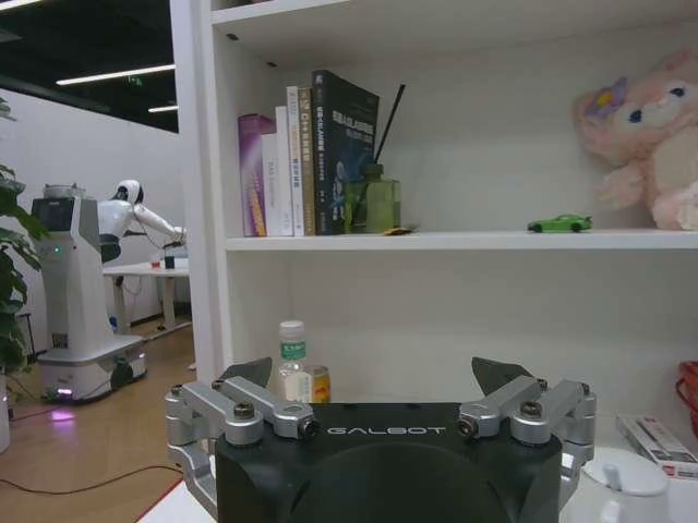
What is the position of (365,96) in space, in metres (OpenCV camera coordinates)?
(0.030, -0.308, 0.775)

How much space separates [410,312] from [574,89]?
49.4 cm

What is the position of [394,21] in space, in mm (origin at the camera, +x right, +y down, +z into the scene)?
(69, -374, 650)

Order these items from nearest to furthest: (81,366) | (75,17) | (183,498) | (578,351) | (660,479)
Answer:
(660,479) < (183,498) < (578,351) < (81,366) < (75,17)

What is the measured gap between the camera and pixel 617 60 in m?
0.704

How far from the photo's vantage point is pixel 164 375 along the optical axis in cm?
311.4

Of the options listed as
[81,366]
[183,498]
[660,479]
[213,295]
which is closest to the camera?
[660,479]

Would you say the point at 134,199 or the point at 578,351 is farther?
the point at 134,199

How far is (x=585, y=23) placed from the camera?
666 millimetres

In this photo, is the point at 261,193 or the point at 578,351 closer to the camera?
the point at 261,193

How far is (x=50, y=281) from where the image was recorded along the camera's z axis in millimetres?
2578

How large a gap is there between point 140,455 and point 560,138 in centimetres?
223.8

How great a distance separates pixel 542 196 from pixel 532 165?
59mm

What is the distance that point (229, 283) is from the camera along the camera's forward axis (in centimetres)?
70.1

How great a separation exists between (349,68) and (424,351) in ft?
1.905

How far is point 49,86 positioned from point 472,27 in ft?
26.510

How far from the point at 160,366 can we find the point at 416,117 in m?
3.135

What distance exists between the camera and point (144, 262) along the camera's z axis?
4.494m

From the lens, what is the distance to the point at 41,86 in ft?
21.538

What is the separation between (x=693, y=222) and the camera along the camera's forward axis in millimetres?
541

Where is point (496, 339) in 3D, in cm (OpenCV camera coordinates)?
(28.3, 14.1, 81.8)

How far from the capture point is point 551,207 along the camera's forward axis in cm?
76.0

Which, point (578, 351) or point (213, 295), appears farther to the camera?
point (213, 295)
